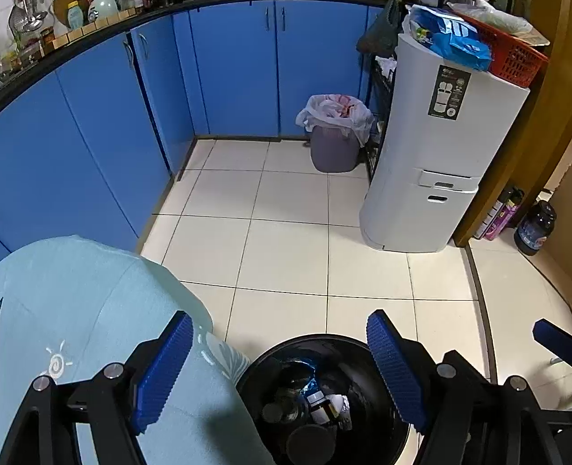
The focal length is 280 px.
Distance of the white appliance @ [441, 152] from the lens in m?
~0.629m

what is distance between the table @ [56, 300] and the white appliance @ [441, 152]
Report lengths in m.
~0.829m

Does the lined purple waste basket @ [334, 139] sit beyond the 2m mark from the camera?
No

Find the distance between the table @ [56, 300] and the camera. Report lengths in m.
~0.206m

